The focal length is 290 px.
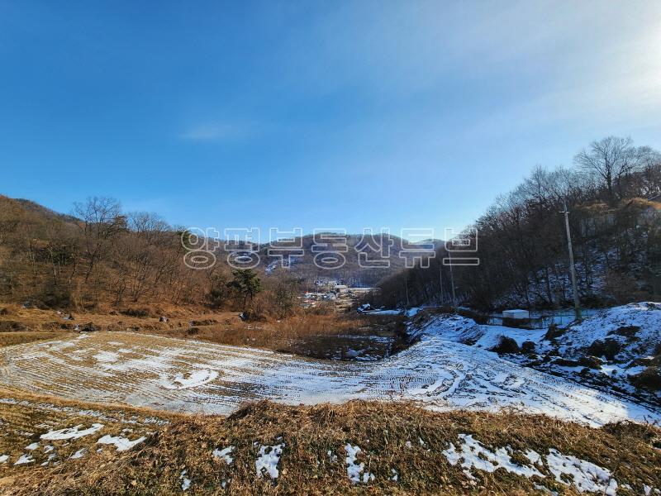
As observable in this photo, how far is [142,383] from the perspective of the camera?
1085cm

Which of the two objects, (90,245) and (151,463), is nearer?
(151,463)

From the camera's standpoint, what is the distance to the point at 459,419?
5297mm

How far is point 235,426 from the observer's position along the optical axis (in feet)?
16.4

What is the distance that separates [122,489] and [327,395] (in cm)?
661

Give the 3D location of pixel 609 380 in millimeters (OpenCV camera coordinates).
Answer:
(8973, 4267, 9266)

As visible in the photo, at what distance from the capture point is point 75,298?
100.0 feet

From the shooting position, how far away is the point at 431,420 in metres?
5.25

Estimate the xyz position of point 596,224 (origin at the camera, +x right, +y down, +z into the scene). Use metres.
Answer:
(30.41, -2.70, 32.97)

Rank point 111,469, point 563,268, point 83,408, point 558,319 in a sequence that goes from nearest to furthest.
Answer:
point 111,469
point 83,408
point 558,319
point 563,268

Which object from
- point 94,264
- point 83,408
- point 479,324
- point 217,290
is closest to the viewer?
point 83,408

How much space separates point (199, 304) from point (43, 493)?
43.9 metres

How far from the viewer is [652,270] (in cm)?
2392

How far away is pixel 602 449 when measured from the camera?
171 inches

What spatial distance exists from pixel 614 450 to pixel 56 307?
41188 millimetres

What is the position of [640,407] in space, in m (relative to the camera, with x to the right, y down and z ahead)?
(8.05, 4.15, 7.47)

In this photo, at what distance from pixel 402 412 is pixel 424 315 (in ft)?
94.8

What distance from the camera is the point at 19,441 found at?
6059 millimetres

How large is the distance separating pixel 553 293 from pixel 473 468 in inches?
1403

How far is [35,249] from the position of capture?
38.2 meters

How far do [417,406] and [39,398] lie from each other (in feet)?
35.6

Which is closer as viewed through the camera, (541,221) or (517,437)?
(517,437)

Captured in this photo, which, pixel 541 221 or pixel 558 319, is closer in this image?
pixel 558 319
